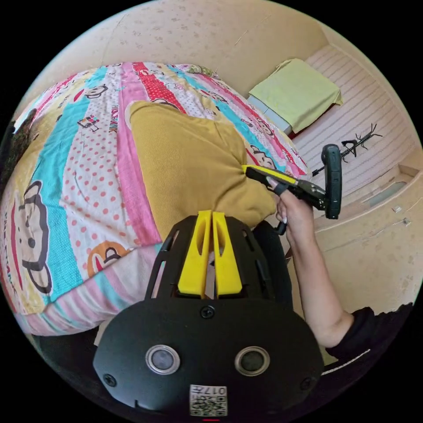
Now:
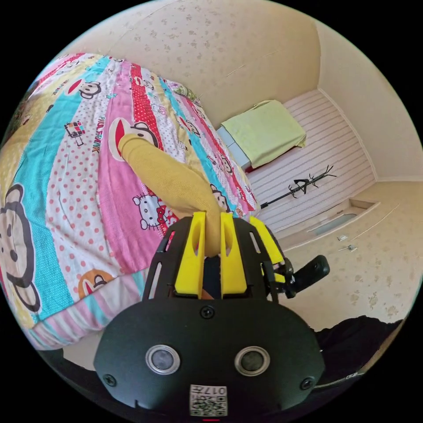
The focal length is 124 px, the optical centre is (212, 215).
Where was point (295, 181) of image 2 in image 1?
[343, 143]
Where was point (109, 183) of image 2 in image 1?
[128, 154]
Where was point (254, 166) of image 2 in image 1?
[295, 131]
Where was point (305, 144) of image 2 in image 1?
[342, 101]
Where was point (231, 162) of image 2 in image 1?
[270, 125]
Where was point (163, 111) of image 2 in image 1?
[180, 87]
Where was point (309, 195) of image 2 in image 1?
[359, 159]
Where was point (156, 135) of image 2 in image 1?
[177, 105]
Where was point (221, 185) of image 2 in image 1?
[264, 146]
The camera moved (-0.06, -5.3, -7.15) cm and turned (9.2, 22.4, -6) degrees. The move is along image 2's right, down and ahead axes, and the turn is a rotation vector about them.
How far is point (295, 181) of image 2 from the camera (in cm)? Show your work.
In image 1: (343, 143)
Lens distortion: too large to triangulate
Estimated depth ≈ 196.6 cm
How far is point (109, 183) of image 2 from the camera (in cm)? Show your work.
In image 1: (128, 154)
Lens distortion: too large to triangulate
Estimated depth ≈ 22.4 cm
